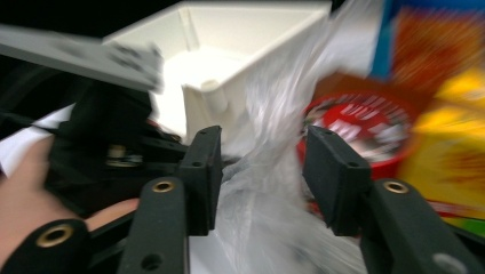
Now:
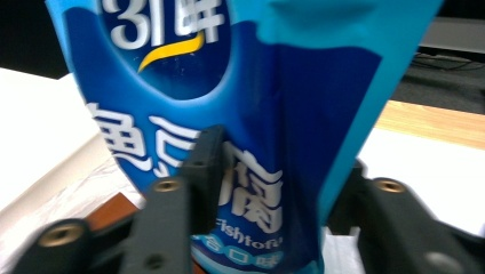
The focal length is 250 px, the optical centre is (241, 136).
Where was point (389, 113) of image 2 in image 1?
out of view
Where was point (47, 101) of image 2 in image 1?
[216, 38]
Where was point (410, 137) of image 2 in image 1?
out of view
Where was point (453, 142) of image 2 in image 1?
out of view
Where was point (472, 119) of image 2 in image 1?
out of view
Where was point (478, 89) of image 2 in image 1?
out of view
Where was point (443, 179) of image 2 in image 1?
out of view
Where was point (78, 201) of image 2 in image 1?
[300, 78]
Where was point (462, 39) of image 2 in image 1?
out of view
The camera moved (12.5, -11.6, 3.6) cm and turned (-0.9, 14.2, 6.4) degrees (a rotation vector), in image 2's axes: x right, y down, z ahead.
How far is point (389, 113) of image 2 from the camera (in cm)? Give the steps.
In image 1: out of view, so can't triangulate
Estimated depth ~ 35.5 cm
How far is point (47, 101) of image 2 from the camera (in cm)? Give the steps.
In image 1: (216, 38)
Lens distortion: small
With the camera's turn undone = (216, 38) rotated by (0.9, -14.2, -6.4) degrees = (138, 34)
Shift in x = 138 - 47 = 91 px
Pixels from centre = 138 - 241 = -103 px
Depth = (focal length * move right - pixels from centre * move ahead) / shift = (250 * 12.5 - (-103) * 3.6) / 91 = (3125 - (-370.8)) / 91 = 3495.8 / 91 = 38.4 cm
